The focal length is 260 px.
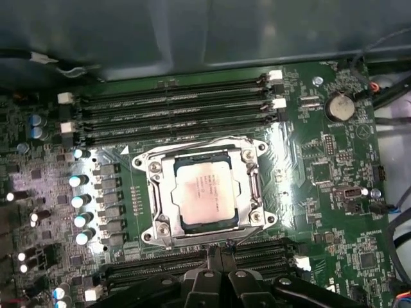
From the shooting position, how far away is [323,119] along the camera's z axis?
202mm

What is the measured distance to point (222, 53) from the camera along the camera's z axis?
0.17 metres

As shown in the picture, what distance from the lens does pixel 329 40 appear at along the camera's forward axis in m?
0.17

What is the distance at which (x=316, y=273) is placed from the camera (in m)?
0.20

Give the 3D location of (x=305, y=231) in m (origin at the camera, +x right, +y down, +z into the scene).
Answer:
(0.079, 0.058, 0.199)

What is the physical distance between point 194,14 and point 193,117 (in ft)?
0.27

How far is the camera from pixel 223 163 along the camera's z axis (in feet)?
0.62

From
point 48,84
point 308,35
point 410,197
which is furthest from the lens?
point 410,197

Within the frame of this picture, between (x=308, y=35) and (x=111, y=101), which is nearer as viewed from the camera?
(x=308, y=35)

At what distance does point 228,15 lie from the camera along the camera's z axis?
0.421 feet

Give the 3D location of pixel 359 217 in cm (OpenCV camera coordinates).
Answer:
(12.4, 4.8, 20.3)

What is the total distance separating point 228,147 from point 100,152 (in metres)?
0.10

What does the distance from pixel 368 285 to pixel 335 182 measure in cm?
8.7

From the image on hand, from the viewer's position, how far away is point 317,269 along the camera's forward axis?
0.653 feet

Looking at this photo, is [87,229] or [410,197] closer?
[87,229]

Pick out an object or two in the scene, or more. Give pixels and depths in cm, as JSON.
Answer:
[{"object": "green motherboard", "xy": [321, 174], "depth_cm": 20.1}, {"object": "cpu", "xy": [205, 193], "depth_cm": 18.7}]

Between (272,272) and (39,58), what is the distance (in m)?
0.21

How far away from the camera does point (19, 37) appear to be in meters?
0.13
